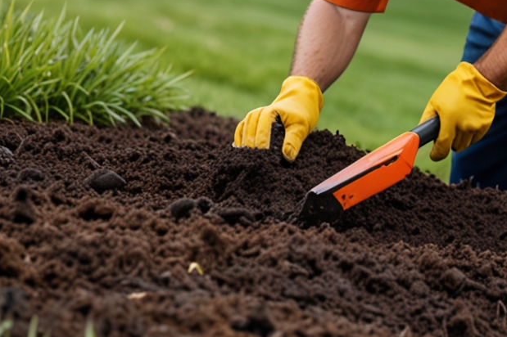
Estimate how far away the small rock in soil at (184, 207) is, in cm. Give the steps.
Edges: (169, 211), (197, 203)
Physical size: about 9.5 cm
Size in pixels = sqrt((197 - 169)^2 + (211 - 203)^2) = 29 px
Focal length: about 770 px
Distance from the camera = focal length * physical size / size in pixels = 770 * 9.5 / 29 = 252.2 cm
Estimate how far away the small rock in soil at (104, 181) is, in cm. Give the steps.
Edges: (86, 183), (120, 176)
Physical size: about 12.6 cm
Size in pixels = sqrt((120 - 86)^2 + (183 - 176)^2) = 35 px
Distance from the camera = focal length * physical size / size in pixels = 770 * 12.6 / 35 = 277.2 cm
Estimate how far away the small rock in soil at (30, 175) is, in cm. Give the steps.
Edges: (18, 175), (44, 176)
Physical size: about 9.5 cm
Size in pixels = sqrt((44 - 18)^2 + (176 - 175)^2) = 26 px
Distance from the camera = focal length * physical size / size in pixels = 770 * 9.5 / 26 = 281.3 cm
